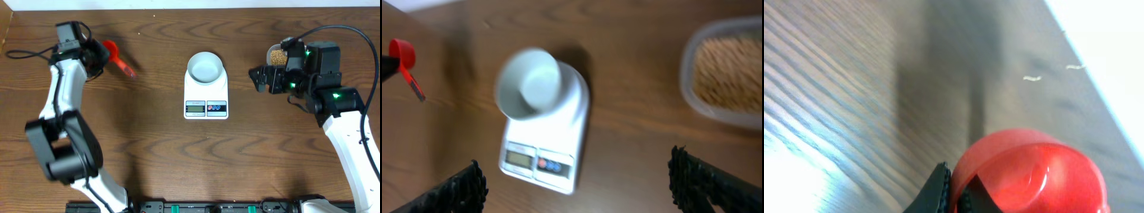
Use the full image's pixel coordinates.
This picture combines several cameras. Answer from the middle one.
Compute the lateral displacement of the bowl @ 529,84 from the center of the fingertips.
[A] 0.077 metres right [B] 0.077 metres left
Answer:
[B]
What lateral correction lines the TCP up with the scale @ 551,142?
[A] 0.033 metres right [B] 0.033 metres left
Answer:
[B]
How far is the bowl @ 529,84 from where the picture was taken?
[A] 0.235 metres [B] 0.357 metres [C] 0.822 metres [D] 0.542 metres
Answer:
[B]
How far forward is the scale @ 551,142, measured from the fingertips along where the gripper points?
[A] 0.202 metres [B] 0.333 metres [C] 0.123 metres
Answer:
[A]
